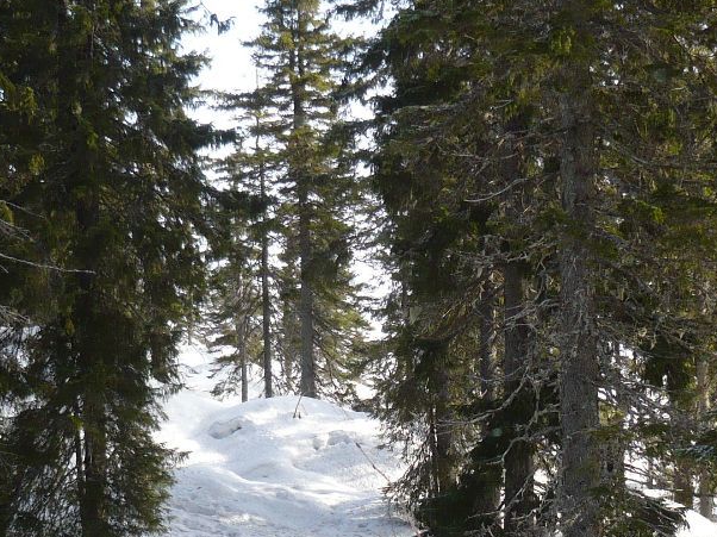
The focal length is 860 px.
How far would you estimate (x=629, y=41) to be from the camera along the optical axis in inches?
326

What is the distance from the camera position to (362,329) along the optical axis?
35.3 metres

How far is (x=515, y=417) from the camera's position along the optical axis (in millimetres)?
10113

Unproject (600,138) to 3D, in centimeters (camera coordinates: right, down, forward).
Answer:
(257, -137, 893)

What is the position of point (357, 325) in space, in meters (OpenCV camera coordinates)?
(0.04, 2.26, 33.71)

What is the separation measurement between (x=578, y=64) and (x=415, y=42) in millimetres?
2890

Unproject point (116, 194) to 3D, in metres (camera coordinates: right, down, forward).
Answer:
(-3.75, -1.14, 13.81)

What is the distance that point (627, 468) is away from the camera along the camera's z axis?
808cm

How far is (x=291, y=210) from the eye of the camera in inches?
1027

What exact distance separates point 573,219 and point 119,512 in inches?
355

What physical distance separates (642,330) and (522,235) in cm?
156

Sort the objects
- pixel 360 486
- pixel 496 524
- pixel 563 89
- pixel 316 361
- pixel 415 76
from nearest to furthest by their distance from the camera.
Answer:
pixel 563 89 → pixel 496 524 → pixel 415 76 → pixel 360 486 → pixel 316 361

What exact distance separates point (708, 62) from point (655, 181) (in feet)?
4.22

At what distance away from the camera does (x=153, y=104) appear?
45.9 ft

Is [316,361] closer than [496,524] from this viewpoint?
No

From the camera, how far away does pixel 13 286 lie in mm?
12644

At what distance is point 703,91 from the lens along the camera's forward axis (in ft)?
26.8

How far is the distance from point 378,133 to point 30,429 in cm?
702

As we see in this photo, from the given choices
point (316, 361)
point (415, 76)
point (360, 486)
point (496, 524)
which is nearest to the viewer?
point (496, 524)

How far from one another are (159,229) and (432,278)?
15.4ft

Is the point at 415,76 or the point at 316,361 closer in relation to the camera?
the point at 415,76

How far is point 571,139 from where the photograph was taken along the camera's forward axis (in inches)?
341

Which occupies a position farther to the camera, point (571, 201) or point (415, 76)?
point (415, 76)
